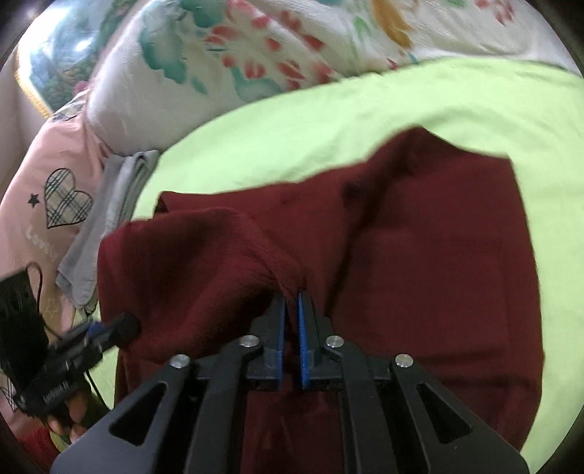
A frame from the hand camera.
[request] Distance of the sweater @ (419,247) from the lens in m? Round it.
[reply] 0.13
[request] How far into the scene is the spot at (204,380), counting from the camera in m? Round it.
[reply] 0.07
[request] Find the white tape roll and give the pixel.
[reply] No white tape roll visible.
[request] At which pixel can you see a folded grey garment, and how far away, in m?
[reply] (109,218), 0.44 m
